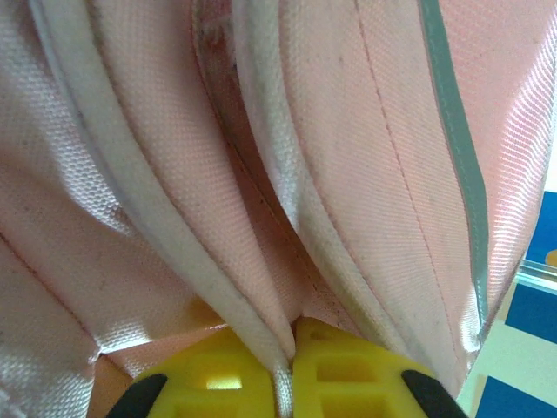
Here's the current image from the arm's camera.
[request] Which has the lower depth value, the surface at (317, 287) or the surface at (124, 134)? Format: JSON
[reply] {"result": "surface at (124, 134)"}
[request] Which has the lower depth value, the surface at (84, 366) or the surface at (527, 256)? Format: JSON
[reply] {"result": "surface at (84, 366)"}
[request] depth of the surface at (132, 282)
Use cm. Format: JSON
[reply] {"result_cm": 8.4}
[request] The surface at (46, 367) — depth (cm)? Format: JSON
[reply] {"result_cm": 8.0}
[request] Depth reading at the surface at (229, 136) (cm)? Format: JSON
[reply] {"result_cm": 7.7}
[request] how far between the surface at (84, 366) and the surface at (132, 282)
Use cm. Format: JSON
[reply] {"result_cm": 2.5}
[request] In the actual world, the surface at (46, 367) is how far from the surface at (124, 134) (cm)? Format: JSON
[reply] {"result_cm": 6.1}
